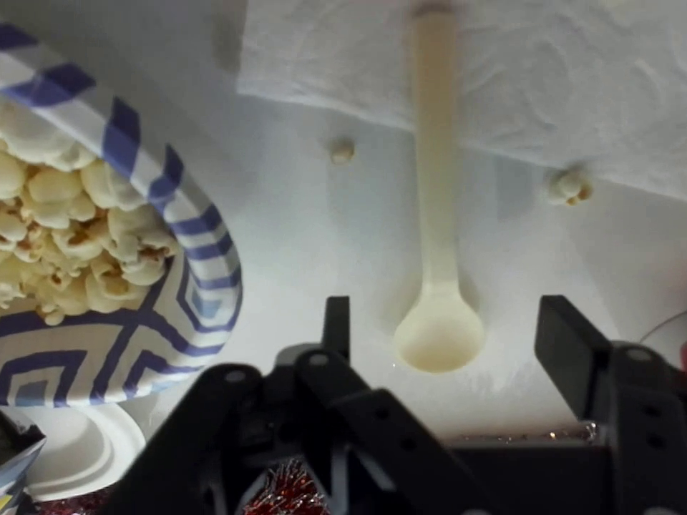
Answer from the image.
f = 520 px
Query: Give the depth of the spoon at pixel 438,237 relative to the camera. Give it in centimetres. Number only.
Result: 17.0
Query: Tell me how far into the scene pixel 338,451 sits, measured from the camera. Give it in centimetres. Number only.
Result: 10.2
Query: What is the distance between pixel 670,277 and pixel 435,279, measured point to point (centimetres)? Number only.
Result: 8.5
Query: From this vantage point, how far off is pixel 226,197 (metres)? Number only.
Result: 0.158
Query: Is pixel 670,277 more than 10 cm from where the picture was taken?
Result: Yes
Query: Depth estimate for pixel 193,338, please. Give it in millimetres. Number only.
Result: 154
